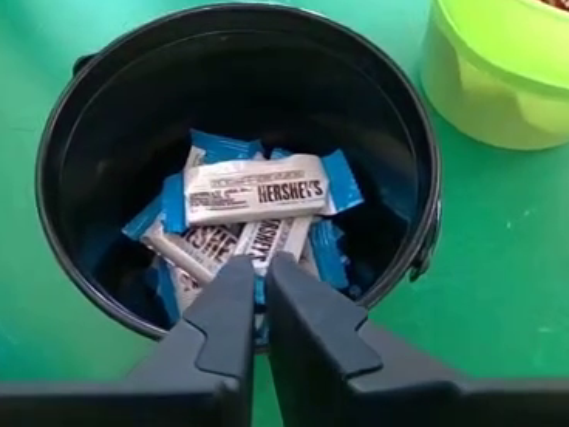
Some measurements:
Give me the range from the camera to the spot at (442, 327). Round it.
28 cm
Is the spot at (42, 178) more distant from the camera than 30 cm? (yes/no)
No
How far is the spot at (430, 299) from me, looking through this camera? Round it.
28 cm
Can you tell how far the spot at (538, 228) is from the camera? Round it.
30 cm
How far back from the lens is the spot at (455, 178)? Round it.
31 cm
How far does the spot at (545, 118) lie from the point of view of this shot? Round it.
28 cm
